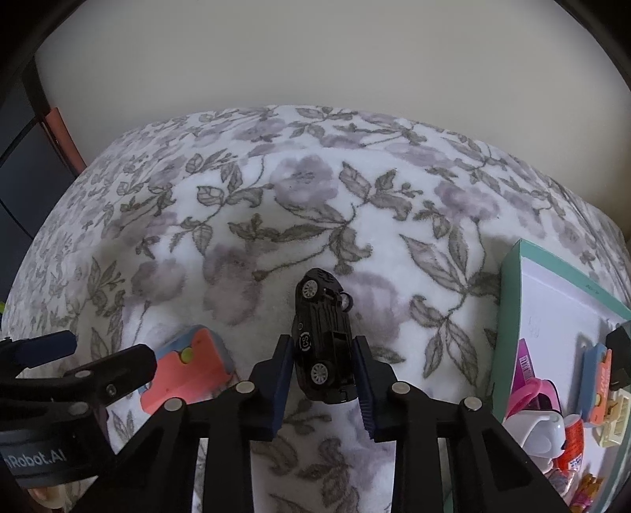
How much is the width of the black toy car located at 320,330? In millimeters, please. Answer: Roughly 30 millimeters.
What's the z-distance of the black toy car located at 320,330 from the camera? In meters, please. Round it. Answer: Somewhere near 0.12 meters.
